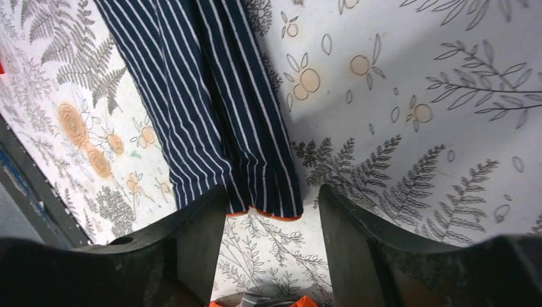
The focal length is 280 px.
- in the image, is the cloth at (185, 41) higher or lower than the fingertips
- higher
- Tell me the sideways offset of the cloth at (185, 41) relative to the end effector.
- left by 0.046 meters
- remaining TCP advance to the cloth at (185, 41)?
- 0.059 meters
